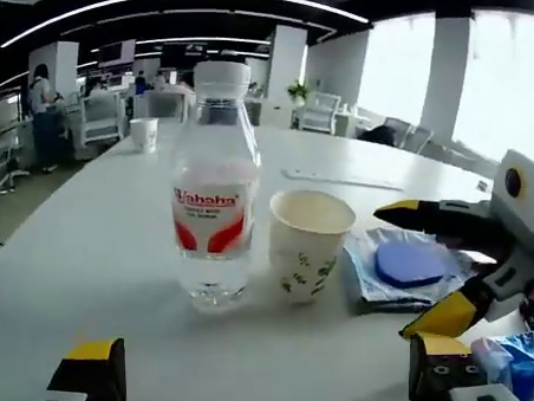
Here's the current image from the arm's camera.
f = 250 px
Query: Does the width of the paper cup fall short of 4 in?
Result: Yes
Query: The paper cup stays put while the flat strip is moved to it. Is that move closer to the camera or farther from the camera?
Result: Closer
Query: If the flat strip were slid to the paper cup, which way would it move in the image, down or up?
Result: Down
